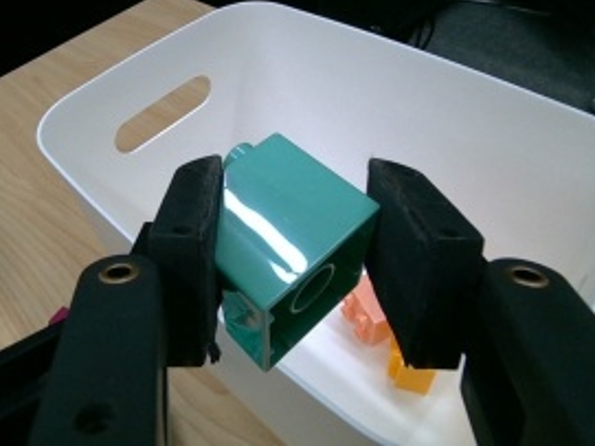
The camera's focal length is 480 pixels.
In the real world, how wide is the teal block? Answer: 1.3 inches
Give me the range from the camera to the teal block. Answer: 3.7 inches
